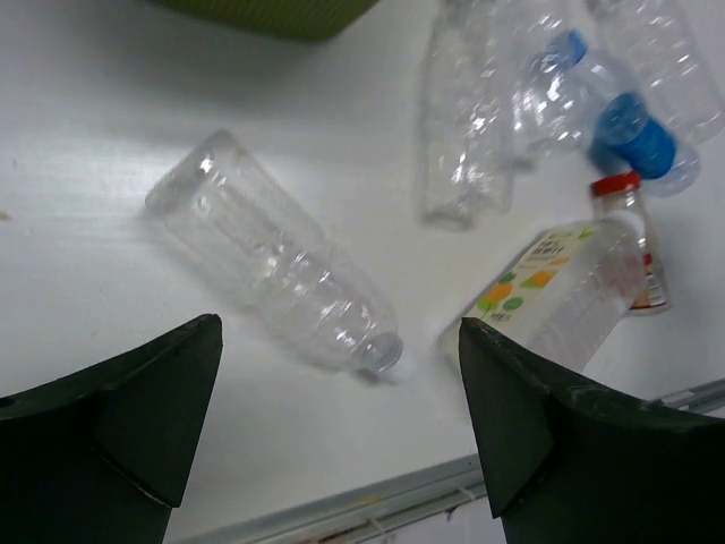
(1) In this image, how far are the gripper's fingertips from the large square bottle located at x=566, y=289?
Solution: 10.3 inches.
